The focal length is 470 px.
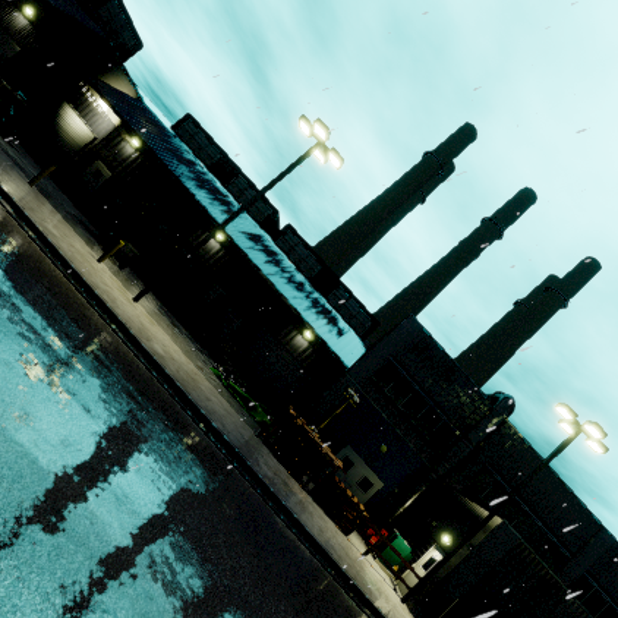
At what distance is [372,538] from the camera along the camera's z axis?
21.4 metres

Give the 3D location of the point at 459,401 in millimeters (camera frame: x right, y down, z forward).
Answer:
(8508, 5349, 25675)

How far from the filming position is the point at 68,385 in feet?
25.7

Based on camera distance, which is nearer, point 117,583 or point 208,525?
point 117,583

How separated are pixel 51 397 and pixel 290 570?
6.20 meters

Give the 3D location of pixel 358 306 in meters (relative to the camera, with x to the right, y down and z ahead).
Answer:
(3.96, 0.04, 37.32)

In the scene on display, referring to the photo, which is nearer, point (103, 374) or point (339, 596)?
point (103, 374)

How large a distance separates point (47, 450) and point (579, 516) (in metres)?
28.1

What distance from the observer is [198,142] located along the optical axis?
3976 cm

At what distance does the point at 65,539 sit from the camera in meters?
4.67

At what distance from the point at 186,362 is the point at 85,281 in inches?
203

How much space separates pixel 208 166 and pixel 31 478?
1458 inches

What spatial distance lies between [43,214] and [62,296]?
6.47 metres

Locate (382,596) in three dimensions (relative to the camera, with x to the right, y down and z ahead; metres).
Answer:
(2.45, 9.52, 14.35)

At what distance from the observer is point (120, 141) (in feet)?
119

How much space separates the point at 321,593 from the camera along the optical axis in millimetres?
10205

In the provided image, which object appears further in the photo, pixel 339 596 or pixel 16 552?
pixel 339 596

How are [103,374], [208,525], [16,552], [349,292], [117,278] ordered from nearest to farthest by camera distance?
[16,552], [208,525], [103,374], [117,278], [349,292]

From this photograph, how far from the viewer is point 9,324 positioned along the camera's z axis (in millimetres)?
7882

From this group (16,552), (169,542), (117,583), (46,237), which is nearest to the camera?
(16,552)

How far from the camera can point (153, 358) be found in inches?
535

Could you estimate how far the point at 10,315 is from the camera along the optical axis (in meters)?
8.22

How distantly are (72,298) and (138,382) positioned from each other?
3070mm
